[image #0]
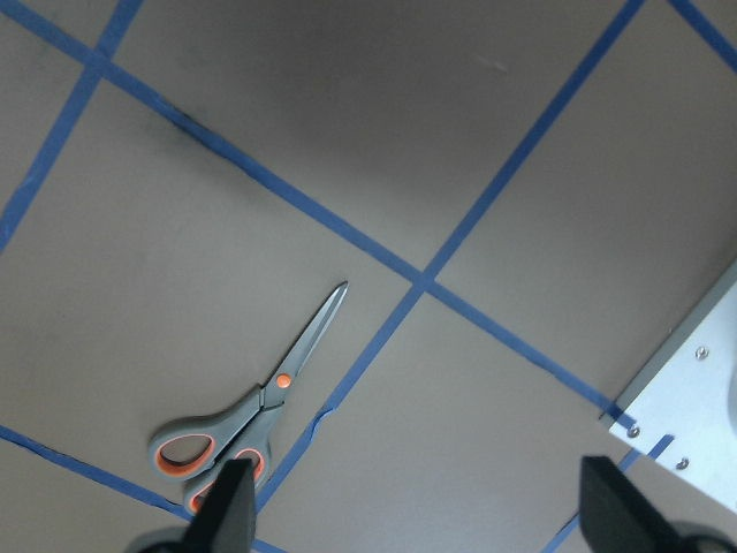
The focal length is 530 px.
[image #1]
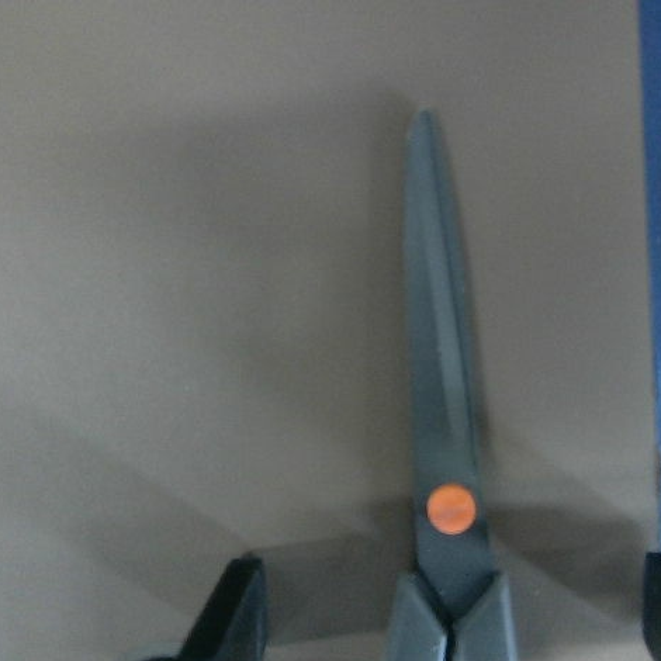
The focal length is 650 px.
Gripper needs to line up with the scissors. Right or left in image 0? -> left
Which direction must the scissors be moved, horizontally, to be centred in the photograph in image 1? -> left
